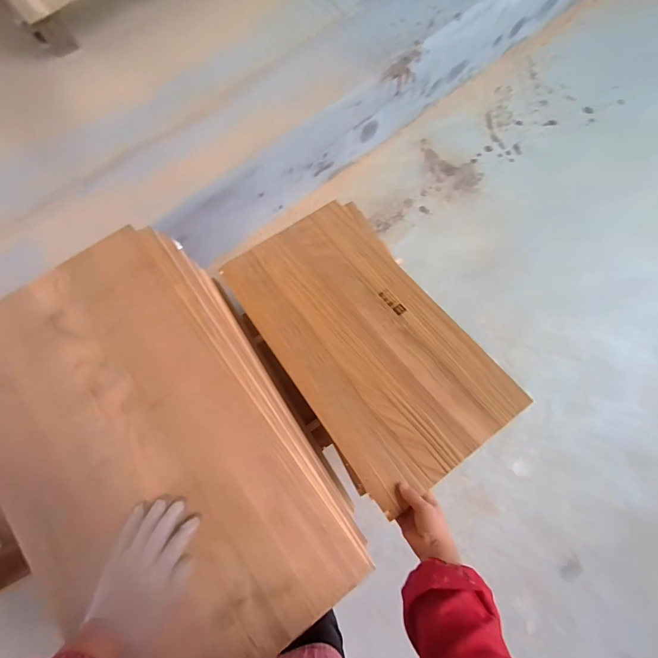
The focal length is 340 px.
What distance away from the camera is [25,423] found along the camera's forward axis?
505mm

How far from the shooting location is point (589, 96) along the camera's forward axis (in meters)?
1.471

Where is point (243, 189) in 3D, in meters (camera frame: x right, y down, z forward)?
(-0.294, -0.478, 1.147)

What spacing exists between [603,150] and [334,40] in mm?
1214

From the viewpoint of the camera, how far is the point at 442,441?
2.006ft

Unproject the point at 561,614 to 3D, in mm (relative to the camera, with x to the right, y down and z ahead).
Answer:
(702, 863, 1013)

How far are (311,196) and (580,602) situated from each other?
164.5cm

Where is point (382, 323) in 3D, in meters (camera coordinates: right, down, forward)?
(0.115, -0.011, 0.717)

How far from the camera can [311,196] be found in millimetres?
1379

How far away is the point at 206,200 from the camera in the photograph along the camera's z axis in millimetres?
1079

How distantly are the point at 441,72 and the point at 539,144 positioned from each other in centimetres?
55.1

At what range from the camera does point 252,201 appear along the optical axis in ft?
3.991

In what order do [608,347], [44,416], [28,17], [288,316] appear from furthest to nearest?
1. [608,347]
2. [28,17]
3. [288,316]
4. [44,416]

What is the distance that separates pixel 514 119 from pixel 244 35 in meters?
1.161

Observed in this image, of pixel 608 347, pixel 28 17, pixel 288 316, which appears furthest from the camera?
pixel 608 347

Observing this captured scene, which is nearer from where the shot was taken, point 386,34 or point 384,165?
point 386,34

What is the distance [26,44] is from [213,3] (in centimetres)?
61.9

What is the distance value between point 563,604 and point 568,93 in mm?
1975

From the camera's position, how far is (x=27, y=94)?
45.19 inches

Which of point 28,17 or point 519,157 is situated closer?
point 28,17

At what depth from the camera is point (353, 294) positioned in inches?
29.79

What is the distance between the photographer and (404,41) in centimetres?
112.8

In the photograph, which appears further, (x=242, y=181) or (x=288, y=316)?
(x=242, y=181)
